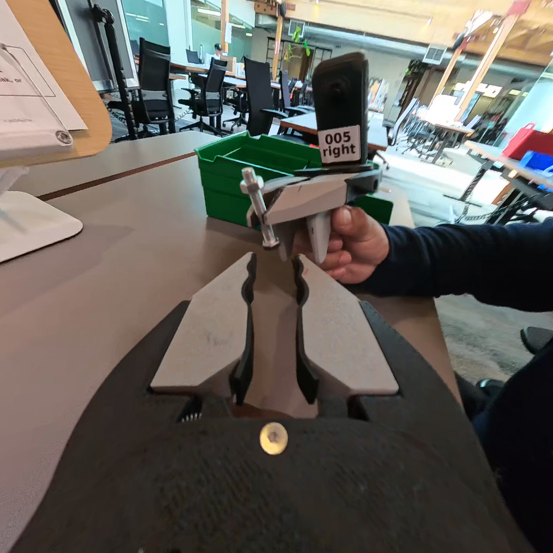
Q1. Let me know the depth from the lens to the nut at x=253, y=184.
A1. 112 mm

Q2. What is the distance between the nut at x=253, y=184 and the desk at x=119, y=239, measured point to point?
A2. 278 mm

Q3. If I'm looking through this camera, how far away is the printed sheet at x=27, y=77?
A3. 216 mm

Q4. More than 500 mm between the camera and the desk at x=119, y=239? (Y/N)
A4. N

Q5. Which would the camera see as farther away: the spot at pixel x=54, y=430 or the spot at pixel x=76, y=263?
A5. the spot at pixel x=76, y=263

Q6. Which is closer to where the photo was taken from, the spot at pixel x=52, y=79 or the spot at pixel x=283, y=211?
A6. the spot at pixel x=283, y=211

